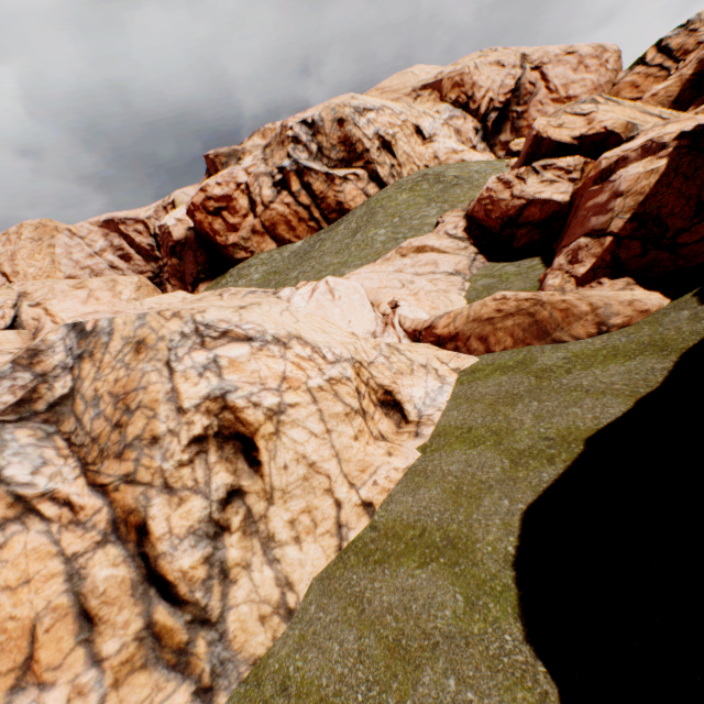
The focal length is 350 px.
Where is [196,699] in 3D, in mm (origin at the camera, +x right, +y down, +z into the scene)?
(-2653, 5916, 6000)

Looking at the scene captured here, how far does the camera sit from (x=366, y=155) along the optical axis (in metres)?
44.4

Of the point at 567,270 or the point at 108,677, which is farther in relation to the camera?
the point at 567,270

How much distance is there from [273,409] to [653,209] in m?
14.2

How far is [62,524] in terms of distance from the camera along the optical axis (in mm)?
6230

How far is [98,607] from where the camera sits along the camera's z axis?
602 cm

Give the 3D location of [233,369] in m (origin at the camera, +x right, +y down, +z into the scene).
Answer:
(-2.67, 0.38, 7.95)

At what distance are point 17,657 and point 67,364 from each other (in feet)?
18.2

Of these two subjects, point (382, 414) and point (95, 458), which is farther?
point (382, 414)

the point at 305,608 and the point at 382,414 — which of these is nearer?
the point at 305,608

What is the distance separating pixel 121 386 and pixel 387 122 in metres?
50.9

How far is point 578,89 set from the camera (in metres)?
54.1

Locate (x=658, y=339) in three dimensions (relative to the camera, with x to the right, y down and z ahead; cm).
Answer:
(743, -31, 854)

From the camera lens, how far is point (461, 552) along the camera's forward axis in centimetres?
633

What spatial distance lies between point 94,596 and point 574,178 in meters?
24.1

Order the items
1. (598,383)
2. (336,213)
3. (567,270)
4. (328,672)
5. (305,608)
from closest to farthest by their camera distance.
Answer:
1. (328,672)
2. (305,608)
3. (598,383)
4. (567,270)
5. (336,213)

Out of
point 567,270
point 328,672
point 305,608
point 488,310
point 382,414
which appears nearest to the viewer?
point 328,672

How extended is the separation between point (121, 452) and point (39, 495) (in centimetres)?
144

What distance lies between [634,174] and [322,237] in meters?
32.3

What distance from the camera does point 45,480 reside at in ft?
22.3

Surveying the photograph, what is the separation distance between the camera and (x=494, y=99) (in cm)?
5397

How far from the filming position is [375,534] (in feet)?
25.1

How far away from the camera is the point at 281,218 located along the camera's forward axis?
148 ft
